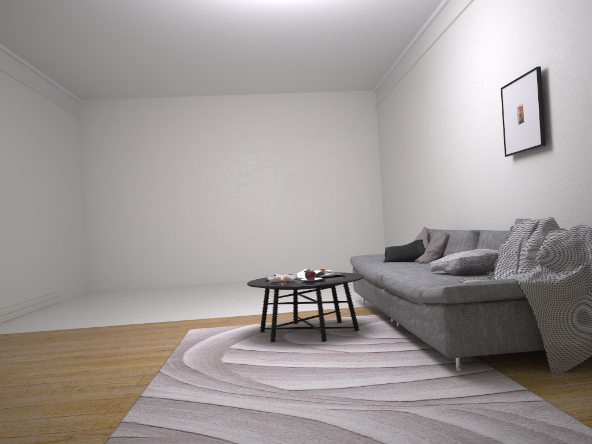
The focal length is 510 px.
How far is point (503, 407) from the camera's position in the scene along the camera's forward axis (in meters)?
2.27

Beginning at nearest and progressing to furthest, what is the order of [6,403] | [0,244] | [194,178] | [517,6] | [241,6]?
[6,403], [517,6], [241,6], [0,244], [194,178]

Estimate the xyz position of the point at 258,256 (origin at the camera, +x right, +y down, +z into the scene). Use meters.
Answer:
(-1.01, 0.60, 8.86)

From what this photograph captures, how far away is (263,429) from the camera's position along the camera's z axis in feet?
7.15

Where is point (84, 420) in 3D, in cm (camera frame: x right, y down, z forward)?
(-112, 95, 246)

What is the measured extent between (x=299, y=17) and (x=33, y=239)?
14.3 feet

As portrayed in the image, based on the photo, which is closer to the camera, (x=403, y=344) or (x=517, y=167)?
(x=403, y=344)

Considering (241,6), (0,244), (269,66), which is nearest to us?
(241,6)

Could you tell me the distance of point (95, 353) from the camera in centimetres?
387

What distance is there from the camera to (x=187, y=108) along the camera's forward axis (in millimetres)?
8767

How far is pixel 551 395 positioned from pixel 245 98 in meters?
7.47

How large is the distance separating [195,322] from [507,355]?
9.66 feet

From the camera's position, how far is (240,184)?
8839 millimetres

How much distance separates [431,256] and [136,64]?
482 centimetres

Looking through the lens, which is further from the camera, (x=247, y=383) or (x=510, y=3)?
(x=510, y=3)

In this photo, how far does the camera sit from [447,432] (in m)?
2.04

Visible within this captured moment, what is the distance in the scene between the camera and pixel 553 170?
12.1ft

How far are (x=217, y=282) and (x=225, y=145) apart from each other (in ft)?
7.77

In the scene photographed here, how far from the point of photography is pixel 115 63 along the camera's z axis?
22.6 ft

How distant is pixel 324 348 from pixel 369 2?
3.77m

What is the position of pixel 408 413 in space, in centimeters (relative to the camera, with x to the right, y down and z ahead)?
(41, 85, 227)

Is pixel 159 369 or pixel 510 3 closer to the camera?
pixel 159 369

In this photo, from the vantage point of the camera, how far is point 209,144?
8798 mm
